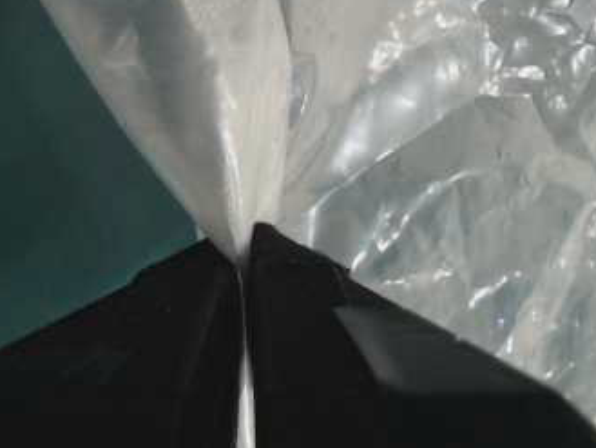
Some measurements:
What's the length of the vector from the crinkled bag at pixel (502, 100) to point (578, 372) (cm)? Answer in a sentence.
A string stretched from the crinkled bag at pixel (502, 100) to point (578, 372) would measure 7.1 centimeters.
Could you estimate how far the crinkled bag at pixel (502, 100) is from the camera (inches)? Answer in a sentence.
The camera is separated from the crinkled bag at pixel (502, 100) by 8.4 inches.
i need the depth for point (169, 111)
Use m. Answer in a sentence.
The distance between the lens and point (169, 111) is 0.167 meters.
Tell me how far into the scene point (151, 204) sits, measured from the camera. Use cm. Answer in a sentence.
The depth of point (151, 204) is 16.6 centimeters.
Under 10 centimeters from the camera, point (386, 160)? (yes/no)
No.
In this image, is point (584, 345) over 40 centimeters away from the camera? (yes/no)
No.
